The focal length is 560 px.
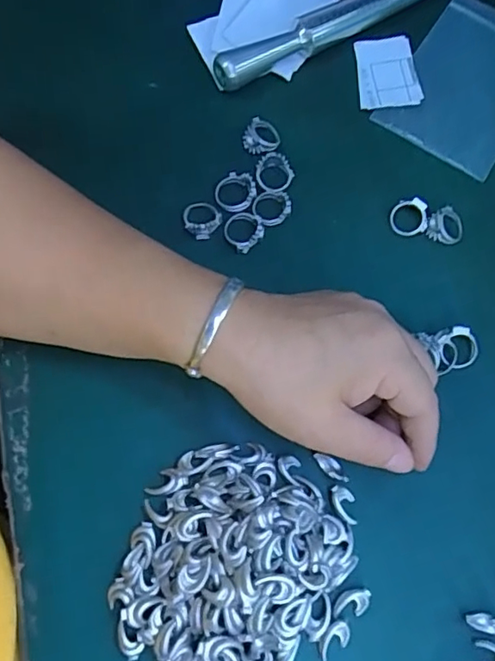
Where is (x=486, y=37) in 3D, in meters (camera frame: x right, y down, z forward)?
(0.156, -0.191, 0.362)

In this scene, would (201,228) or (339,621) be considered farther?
(201,228)

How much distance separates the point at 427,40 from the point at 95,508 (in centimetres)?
34.4

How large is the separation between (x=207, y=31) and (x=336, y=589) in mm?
330

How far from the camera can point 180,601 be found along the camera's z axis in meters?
0.260

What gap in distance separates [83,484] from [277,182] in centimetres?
19.8

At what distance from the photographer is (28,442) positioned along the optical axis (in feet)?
0.938

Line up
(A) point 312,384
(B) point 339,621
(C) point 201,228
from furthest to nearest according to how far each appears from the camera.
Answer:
(C) point 201,228
(B) point 339,621
(A) point 312,384

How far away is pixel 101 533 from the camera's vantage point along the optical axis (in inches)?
10.73

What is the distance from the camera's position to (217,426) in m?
0.290

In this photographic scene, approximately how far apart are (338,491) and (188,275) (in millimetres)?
130

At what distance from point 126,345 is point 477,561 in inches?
8.00

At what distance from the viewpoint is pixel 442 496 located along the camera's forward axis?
0.292m

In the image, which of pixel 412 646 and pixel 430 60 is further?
pixel 430 60

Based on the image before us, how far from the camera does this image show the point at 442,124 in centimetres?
34.2

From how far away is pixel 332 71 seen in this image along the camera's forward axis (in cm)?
35.0

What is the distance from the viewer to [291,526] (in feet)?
0.869

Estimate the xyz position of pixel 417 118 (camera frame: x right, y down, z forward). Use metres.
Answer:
(0.105, -0.131, 0.343)

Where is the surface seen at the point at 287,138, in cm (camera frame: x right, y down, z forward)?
(2.4, -11.8, 34.1)

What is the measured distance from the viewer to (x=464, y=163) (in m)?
0.337

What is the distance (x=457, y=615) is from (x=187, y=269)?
0.209 m

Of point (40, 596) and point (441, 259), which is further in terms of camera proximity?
point (441, 259)

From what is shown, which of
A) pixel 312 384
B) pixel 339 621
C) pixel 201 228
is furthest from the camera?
pixel 201 228
